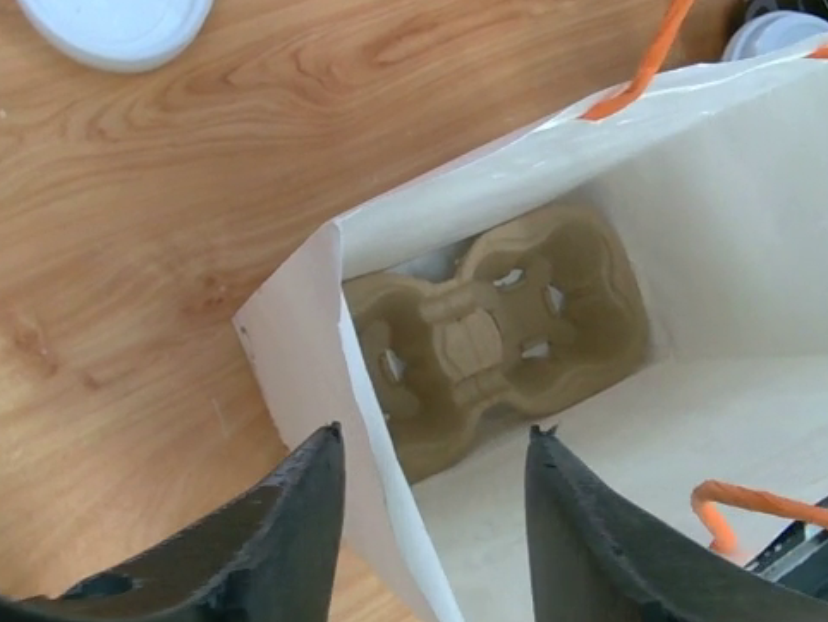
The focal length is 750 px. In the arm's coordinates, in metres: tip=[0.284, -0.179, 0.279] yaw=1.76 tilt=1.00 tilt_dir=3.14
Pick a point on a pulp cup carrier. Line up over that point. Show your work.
Pulp cup carrier: at (490, 339)
Where the gripper would land: (290, 422)
Gap right in the image ≈ 0.106 m
Gap up in the image ≈ 0.048 m
Image right, in the arm's axes = (cos(yaw), sin(yaw)) = (cos(1.76), sin(1.76)) = (-0.188, 0.982)
Image up, in the arm's axes = (-sin(yaw), cos(yaw)) = (-0.982, -0.188)
Move = gap right × image right + gap up × image up = 0.106 × (-0.188, 0.982) + 0.048 × (-0.982, -0.188) = (-0.067, 0.095) m
New position = tip + move = (0.284, -0.179) + (-0.067, 0.095) = (0.217, -0.084) m
Length of the move = √((-0.067)² + 0.095²) = 0.116 m
Lined up before moving (within 0.02 m)? 0.116 ≥ 0.02, so no
